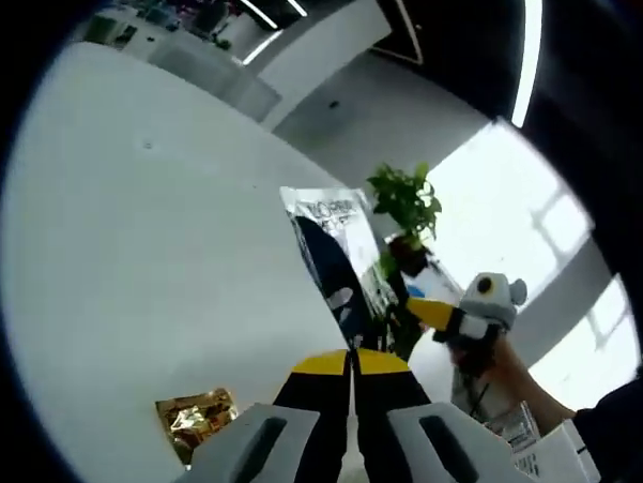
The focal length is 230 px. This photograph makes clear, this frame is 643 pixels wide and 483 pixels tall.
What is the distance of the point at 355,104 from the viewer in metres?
2.514

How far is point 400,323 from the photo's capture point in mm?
179

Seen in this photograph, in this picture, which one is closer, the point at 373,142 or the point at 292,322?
the point at 292,322

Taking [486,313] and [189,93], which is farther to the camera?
[189,93]

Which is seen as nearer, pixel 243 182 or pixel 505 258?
pixel 243 182

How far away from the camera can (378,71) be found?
241.2 cm

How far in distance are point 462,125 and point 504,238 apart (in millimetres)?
1325

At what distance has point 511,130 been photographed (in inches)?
64.76

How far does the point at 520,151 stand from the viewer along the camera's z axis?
63.16 inches

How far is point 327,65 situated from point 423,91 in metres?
1.192

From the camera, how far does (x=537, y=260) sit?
145.0cm

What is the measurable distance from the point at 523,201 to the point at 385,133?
1.713 metres

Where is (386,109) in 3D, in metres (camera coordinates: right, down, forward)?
(0.749, -1.615, 2.345)

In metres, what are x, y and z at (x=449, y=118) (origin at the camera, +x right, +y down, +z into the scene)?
(1.416, -1.440, 2.010)

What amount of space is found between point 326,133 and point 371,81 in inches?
38.75

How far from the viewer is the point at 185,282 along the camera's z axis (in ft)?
0.593

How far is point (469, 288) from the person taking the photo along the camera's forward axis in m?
0.248
